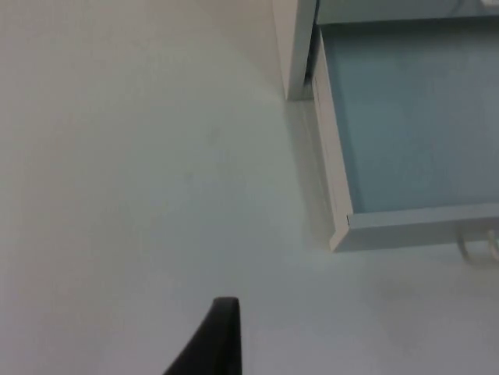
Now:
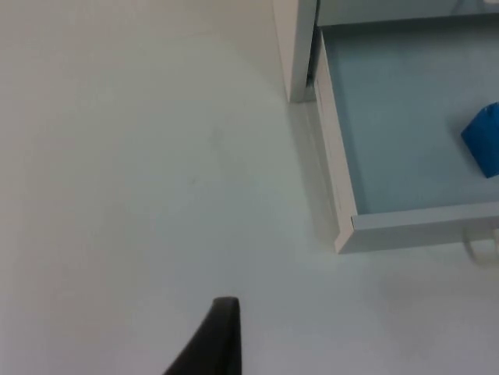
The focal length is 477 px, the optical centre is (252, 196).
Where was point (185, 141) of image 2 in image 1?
[182, 137]
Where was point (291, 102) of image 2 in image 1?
[289, 100]
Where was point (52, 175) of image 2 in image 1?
[48, 169]
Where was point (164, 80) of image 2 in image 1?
[162, 76]
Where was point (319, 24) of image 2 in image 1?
[318, 23]
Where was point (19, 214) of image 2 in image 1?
[14, 208]
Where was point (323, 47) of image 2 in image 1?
[321, 46]
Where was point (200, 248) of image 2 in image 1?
[196, 245]
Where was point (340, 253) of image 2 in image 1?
[335, 252]
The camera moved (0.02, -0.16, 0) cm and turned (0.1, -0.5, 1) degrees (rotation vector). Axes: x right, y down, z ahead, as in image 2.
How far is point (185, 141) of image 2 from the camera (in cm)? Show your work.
Same point in image 1: (182, 137)
Lens distortion: small
With the camera's turn undone = (182, 137) rotated by (-0.1, 0.5, -1) degrees = (185, 139)
Shift in y = 139 - 141 = -2 px, too small to triangulate
Estimated depth: about 46.2 cm
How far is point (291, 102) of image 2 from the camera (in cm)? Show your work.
Same point in image 1: (289, 100)
Lens distortion: small
With the camera's turn undone = (289, 100) rotated by (-0.1, 0.5, -1) degrees = (292, 100)
Shift in y = 100 - 102 = -2 px, too small to triangulate
Estimated depth: about 48.2 cm
